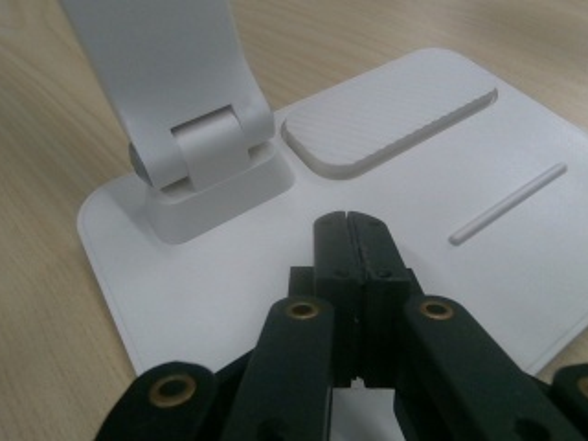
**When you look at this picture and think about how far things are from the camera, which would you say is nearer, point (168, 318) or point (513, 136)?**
point (168, 318)

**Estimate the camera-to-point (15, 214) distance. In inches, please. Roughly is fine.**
6 inches

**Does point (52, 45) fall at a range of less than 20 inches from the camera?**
yep

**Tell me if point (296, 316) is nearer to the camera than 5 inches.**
yep

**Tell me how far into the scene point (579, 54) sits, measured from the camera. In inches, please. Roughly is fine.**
8 inches

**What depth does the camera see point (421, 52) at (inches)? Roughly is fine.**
7 inches

